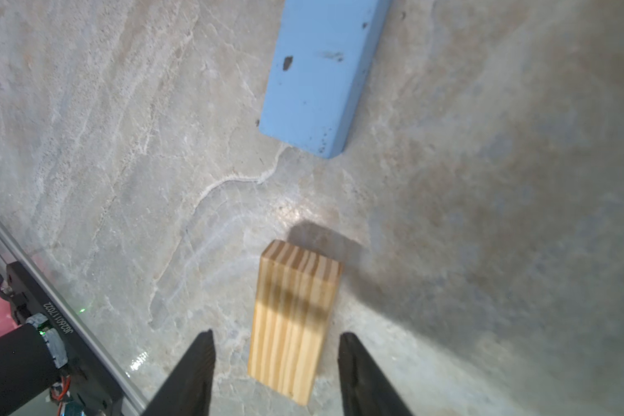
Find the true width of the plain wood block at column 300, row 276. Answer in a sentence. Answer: Side to side, the width of the plain wood block at column 300, row 276 is about 0.030 metres.
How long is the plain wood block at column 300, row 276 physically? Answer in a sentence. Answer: The estimate for the length of the plain wood block at column 300, row 276 is 0.057 metres.
